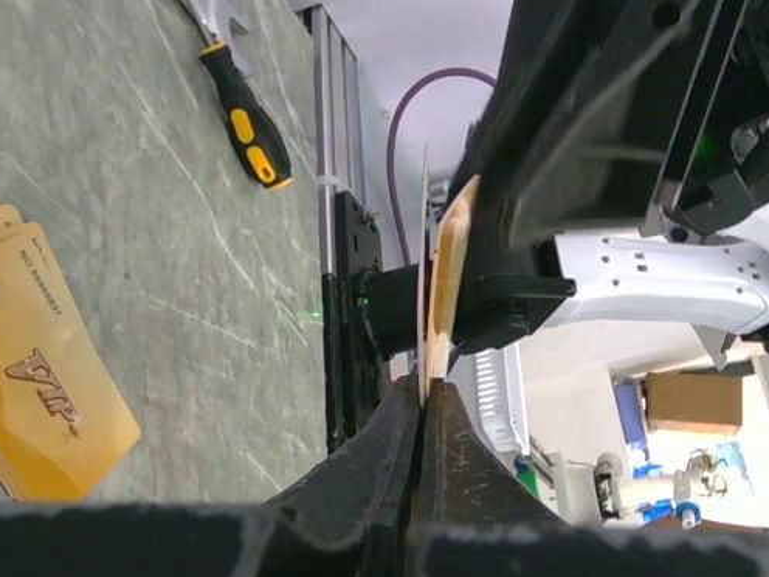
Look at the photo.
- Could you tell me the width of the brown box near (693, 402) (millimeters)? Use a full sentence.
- The physical width of the brown box near (693, 402) comes out to 218 mm.
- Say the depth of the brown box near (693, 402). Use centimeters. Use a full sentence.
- The brown box near (693, 402) lies at roughly 251.4 cm from the camera.
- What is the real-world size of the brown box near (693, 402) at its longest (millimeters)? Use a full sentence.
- Lengthwise, the brown box near (693, 402) comes in at around 341 mm.
